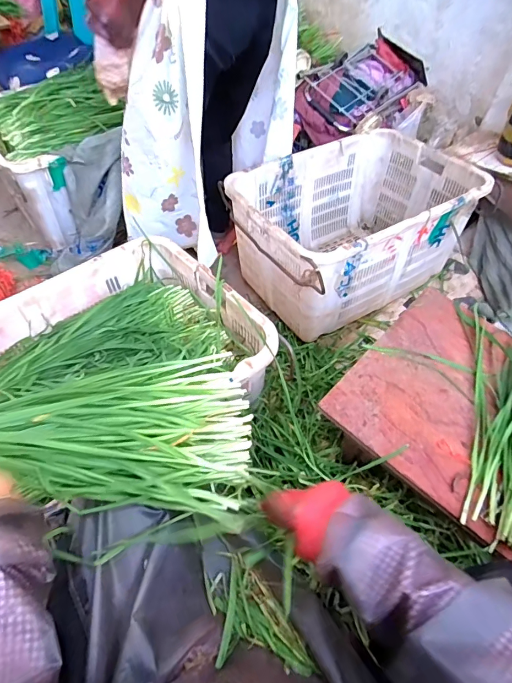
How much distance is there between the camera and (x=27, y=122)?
1181 mm

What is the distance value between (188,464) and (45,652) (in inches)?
7.38

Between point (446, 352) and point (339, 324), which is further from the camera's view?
point (339, 324)

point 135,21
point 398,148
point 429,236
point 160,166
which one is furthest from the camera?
point 398,148

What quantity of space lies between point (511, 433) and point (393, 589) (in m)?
0.41

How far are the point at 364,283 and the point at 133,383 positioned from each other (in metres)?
0.85

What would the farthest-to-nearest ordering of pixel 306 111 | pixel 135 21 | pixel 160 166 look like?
pixel 306 111
pixel 160 166
pixel 135 21

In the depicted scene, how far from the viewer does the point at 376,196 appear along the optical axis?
1.60 m

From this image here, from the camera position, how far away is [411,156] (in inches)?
55.61

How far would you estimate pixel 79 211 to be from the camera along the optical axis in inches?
50.68

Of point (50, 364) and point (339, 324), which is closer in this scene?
point (50, 364)

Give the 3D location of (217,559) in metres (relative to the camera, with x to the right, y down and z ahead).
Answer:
(-0.046, 0.257, 0.471)

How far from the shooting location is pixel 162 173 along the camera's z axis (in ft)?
3.43

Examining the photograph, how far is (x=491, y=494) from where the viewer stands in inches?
22.80

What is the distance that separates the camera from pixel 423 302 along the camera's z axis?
0.81 meters

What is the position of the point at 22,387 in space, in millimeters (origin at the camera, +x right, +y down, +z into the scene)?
(-445, 88, 763)

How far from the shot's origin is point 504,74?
1.54 m

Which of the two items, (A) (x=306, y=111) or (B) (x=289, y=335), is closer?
(B) (x=289, y=335)

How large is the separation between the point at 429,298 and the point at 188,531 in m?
0.64

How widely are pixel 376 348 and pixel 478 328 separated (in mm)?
214

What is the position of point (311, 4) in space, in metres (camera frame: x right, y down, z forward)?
(0.298, -1.795, 2.134)

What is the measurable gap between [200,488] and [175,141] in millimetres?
854

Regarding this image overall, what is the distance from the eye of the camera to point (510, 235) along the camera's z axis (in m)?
1.44
